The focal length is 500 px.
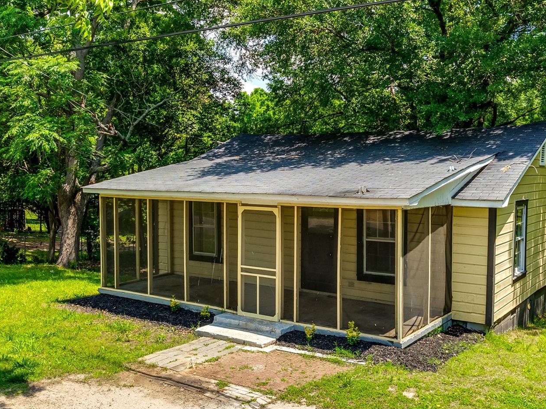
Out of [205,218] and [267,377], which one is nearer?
[267,377]

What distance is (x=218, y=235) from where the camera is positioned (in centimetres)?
1102

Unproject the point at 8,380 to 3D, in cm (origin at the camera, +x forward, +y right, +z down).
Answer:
(701, -353, 235)

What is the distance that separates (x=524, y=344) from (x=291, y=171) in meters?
5.44

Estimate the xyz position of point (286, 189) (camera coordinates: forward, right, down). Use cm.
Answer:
(869, 25, -27)

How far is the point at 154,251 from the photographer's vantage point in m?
11.3

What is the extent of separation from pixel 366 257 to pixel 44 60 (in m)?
10.2

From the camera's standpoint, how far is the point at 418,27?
1241cm

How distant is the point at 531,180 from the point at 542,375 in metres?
4.59

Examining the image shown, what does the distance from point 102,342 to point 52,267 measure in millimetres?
8652

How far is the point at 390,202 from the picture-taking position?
7145 mm

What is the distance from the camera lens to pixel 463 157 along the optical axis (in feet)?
32.7

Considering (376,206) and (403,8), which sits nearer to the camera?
(376,206)

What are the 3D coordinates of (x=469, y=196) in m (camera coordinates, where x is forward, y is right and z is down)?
(8.33, 3.33, -0.14)

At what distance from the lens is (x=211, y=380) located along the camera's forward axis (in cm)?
695

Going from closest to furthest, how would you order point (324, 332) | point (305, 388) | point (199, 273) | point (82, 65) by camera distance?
1. point (305, 388)
2. point (324, 332)
3. point (199, 273)
4. point (82, 65)

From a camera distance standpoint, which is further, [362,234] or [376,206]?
[362,234]

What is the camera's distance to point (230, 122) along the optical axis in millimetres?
17892

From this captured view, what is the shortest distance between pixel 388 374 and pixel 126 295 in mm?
6730

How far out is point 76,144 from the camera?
14611 millimetres

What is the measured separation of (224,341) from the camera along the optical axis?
8687 millimetres

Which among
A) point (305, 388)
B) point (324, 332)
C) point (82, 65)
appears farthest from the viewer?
point (82, 65)

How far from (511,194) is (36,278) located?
12.2 m
